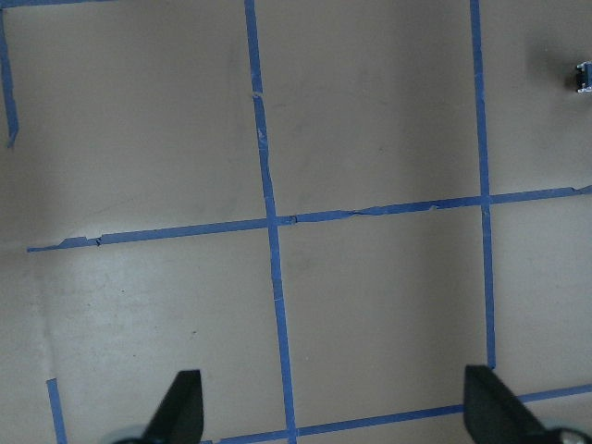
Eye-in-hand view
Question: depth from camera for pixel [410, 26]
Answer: 452 mm

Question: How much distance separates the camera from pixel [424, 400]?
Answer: 496 mm

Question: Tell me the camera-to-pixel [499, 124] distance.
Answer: 472 mm

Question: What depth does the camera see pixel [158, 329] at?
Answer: 457 mm

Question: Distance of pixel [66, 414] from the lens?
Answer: 456 mm

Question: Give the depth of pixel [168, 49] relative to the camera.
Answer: 430 mm

